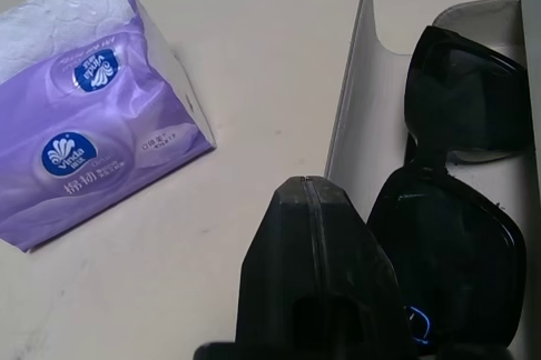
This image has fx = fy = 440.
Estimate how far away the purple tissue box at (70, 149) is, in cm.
21.4
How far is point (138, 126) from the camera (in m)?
0.203
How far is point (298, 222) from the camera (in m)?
0.092
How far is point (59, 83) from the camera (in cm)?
20.1
